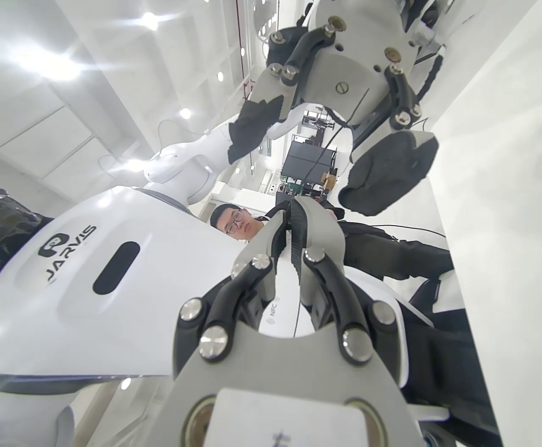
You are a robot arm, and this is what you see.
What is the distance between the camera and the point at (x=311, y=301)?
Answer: 8.6 centimetres or so.
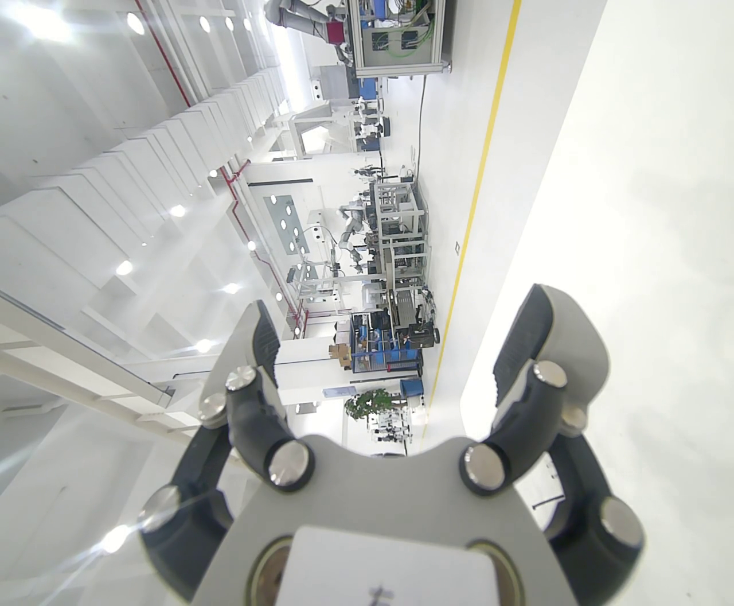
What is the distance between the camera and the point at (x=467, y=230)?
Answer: 253.6 centimetres or so.
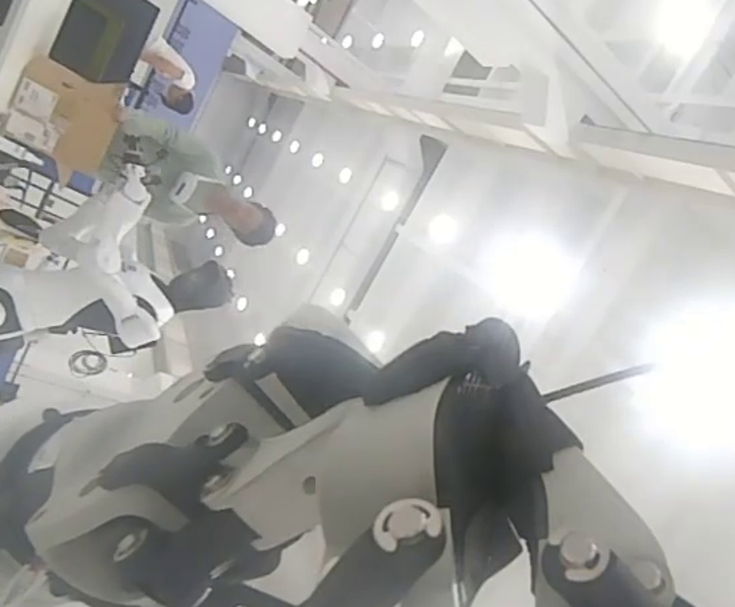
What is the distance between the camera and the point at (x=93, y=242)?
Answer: 237.2 centimetres or so.
